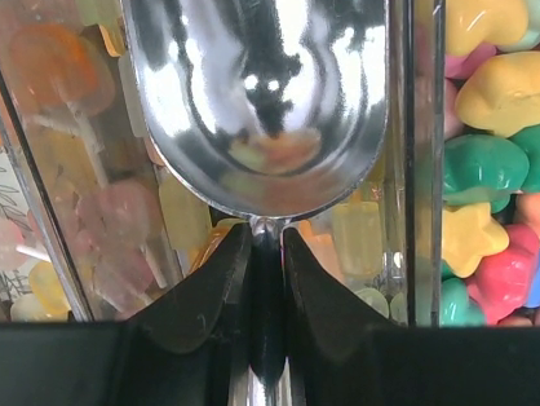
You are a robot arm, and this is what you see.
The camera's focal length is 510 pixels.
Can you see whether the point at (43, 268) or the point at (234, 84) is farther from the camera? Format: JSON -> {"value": "point at (43, 268)"}
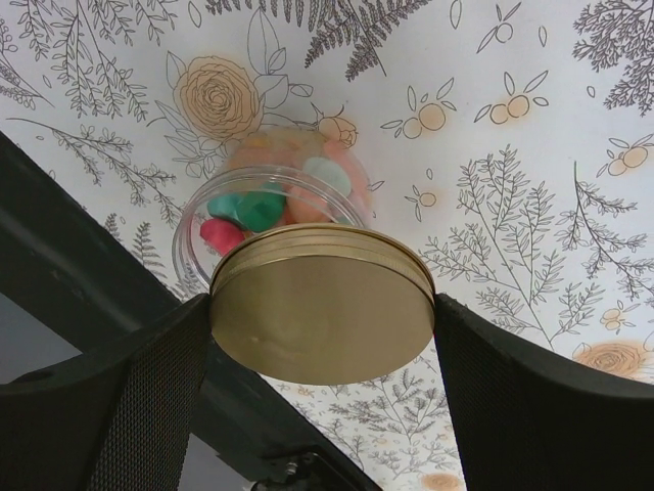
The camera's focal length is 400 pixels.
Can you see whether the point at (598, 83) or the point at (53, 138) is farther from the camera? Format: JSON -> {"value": "point at (53, 138)"}
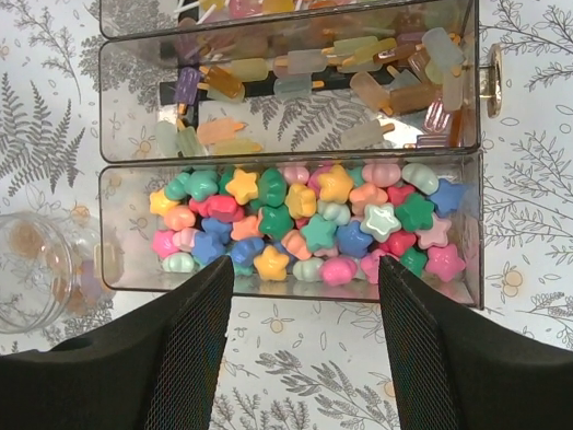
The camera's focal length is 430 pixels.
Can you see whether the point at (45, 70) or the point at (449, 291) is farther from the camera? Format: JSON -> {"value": "point at (45, 70)"}
